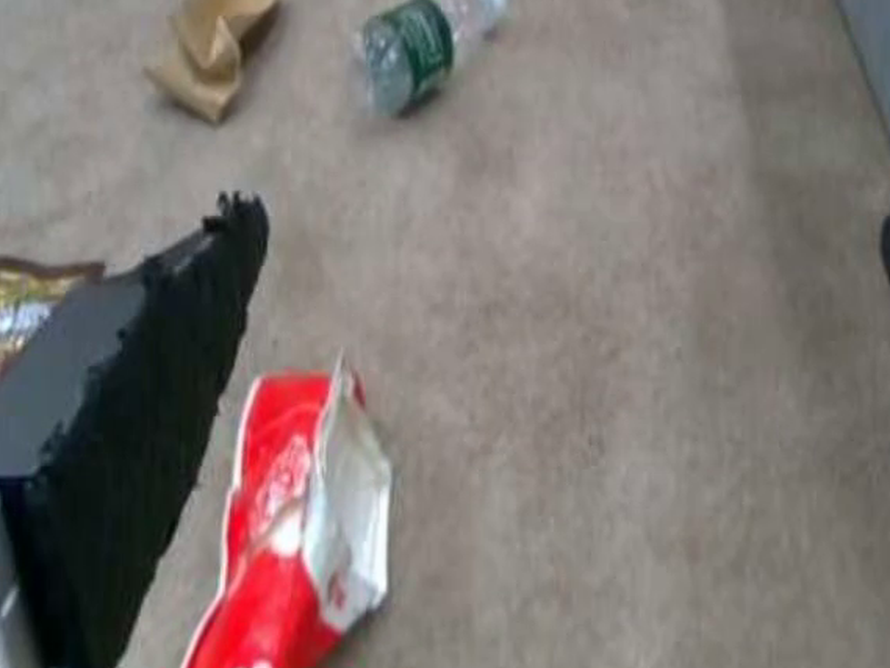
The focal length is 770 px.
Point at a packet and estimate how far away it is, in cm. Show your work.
Position in the image: (290, 542)
Edge pixels: (222, 554), (386, 595)
Apparent size = √((386 - 222)² + (595 - 554)²) = 169 px
Actual size ≈ 8.7 cm
Distance = focal length · actual size / apparent size = 770 · 8.7 / 169 = 39.6 cm
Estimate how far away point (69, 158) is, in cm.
64.1
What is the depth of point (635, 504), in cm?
42.0
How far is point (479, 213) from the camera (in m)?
0.582
